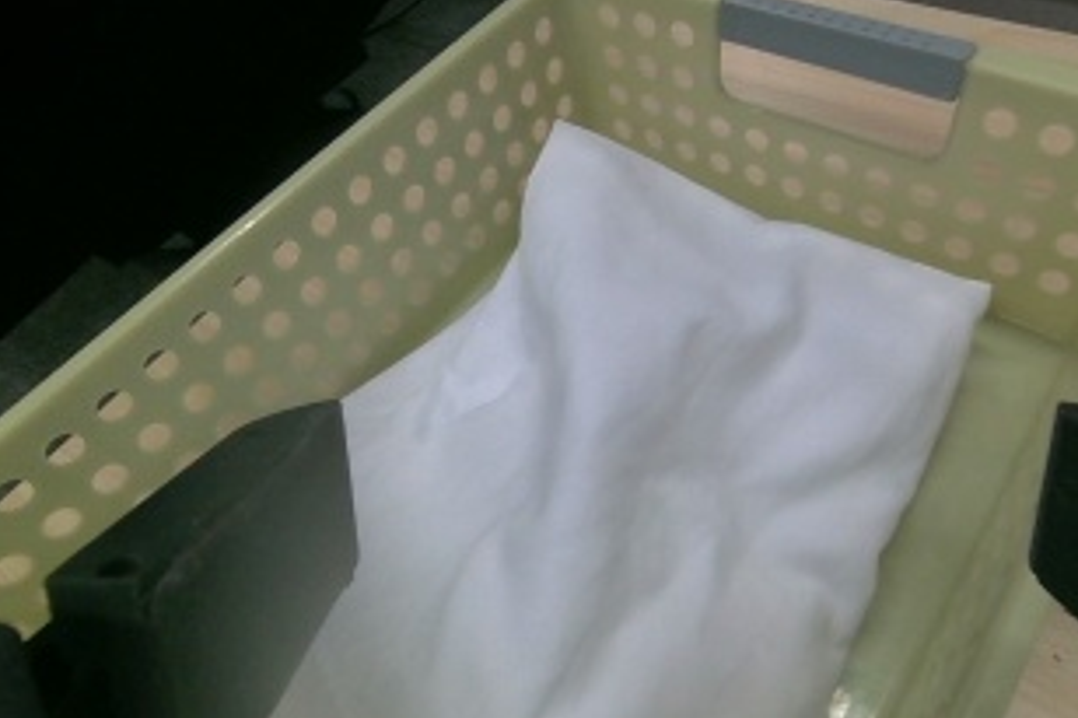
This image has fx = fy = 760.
What's your best estimate of how long the grey handle is?
7.8 cm
How long would a straight line from the grey handle seen at [845, 40] to the crumpled white cloth seen at [635, 527] be?
15.4 cm
What's the range from the camera to the grey handle?
22.2 cm
